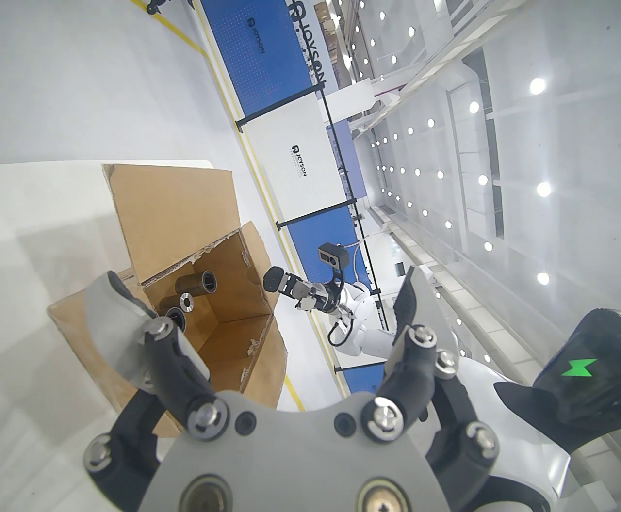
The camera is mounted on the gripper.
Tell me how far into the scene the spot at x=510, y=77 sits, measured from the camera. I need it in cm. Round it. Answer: 365
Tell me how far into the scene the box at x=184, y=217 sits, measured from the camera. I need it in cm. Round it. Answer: 31
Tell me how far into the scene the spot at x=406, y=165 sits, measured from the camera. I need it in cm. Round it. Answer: 724
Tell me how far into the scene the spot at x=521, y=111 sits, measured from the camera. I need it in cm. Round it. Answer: 364
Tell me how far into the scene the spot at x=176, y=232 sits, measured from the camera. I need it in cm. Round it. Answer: 30
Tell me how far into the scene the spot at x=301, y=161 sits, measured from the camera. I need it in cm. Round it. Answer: 290
